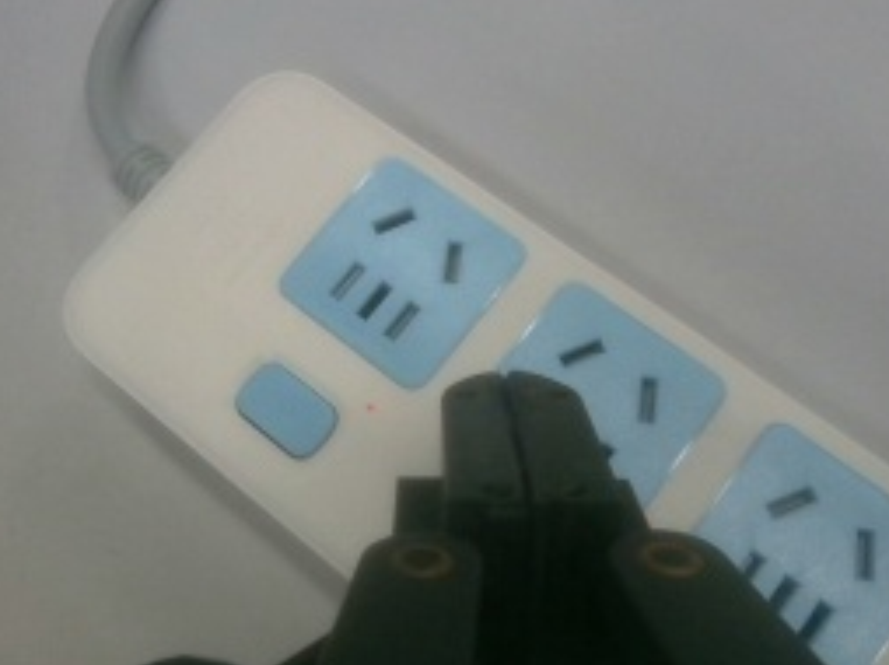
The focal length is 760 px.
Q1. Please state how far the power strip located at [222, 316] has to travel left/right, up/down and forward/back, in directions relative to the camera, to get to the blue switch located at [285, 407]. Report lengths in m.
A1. Right by 0.013 m, down by 0.017 m, back by 0.005 m

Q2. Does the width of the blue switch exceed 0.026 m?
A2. No

